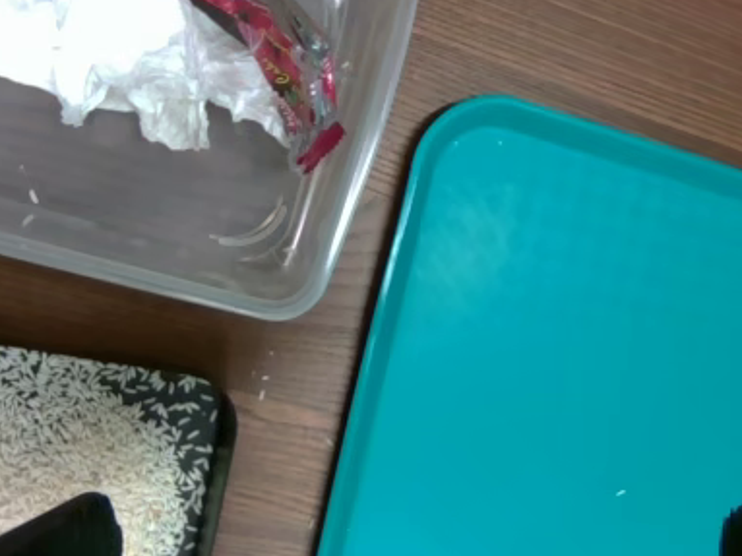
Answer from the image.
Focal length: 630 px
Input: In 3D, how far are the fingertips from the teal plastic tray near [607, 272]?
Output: approximately 309 millimetres
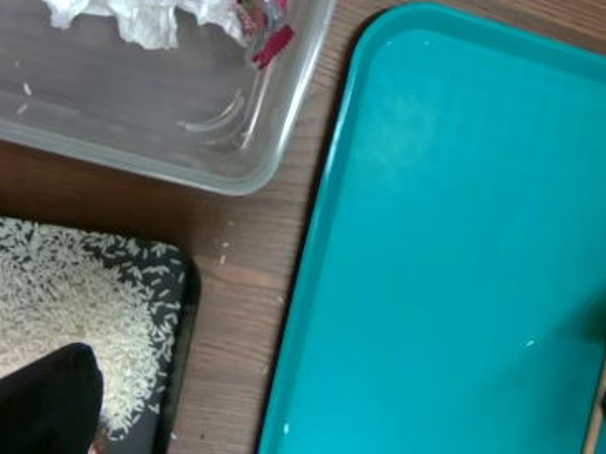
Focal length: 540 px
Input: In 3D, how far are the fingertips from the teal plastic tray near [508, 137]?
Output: approximately 306 millimetres
